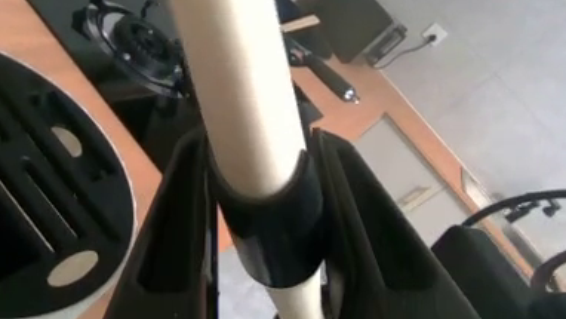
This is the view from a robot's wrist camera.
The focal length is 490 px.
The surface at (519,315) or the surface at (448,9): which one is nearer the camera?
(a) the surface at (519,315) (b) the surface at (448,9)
(a)
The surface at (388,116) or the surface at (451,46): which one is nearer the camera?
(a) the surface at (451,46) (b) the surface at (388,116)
(b)
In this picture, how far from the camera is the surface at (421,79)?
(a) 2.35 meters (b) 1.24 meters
(a)
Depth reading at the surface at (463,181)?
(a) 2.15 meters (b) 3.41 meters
(a)
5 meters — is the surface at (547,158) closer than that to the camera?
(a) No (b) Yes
(b)
